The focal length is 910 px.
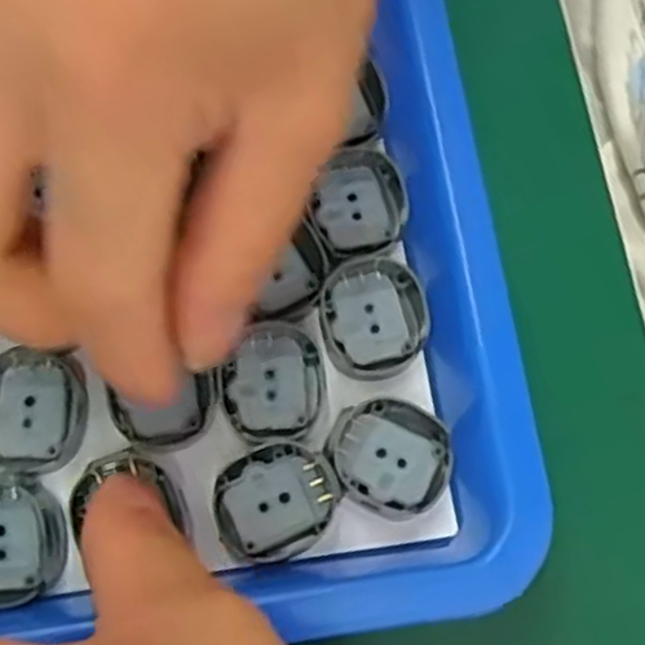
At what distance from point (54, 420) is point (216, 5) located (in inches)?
4.43

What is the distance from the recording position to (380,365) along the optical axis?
0.221 meters

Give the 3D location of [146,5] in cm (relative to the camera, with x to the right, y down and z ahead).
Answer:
(-2.6, -4.7, 13.3)

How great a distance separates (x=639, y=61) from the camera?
1.085 ft

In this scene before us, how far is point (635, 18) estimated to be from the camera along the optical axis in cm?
33.5

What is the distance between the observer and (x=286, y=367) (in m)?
0.219

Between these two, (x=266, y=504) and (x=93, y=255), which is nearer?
(x=93, y=255)

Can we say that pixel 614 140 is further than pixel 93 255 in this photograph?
Yes

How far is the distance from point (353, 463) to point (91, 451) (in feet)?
0.207

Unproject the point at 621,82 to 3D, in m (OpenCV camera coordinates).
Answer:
(0.108, -0.087, 0.333)

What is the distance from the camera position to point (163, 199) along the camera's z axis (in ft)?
0.490

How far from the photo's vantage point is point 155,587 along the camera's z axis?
163 mm

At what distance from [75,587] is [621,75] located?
25.6 centimetres

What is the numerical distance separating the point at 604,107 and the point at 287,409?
0.194 m

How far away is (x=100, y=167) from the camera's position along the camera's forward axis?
0.141 m

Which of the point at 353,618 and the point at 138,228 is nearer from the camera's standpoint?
the point at 138,228

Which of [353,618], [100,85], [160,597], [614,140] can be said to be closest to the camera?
[100,85]

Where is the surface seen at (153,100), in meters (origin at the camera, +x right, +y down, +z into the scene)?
(-0.026, -0.034, 0.139)

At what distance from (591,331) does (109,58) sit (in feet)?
0.558

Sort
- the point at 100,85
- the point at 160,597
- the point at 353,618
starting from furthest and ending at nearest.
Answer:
the point at 353,618 > the point at 160,597 > the point at 100,85

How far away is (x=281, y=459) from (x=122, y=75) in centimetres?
10.6

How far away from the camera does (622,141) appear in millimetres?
330

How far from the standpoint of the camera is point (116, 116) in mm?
138
